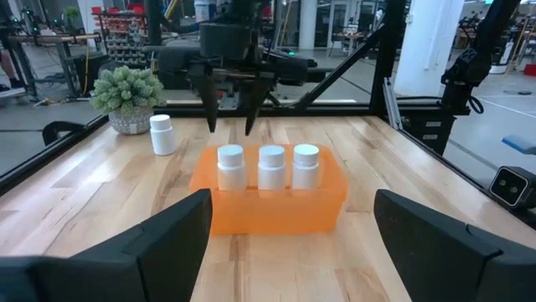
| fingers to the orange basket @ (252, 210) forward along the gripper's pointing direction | 186 millimetres. |
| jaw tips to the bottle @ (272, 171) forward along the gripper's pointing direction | 240 millimetres. |
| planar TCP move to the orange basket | Left 32 millimetres; down 121 millimetres. |
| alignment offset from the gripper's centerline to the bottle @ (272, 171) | Left 8 millimetres; down 93 millimetres. |
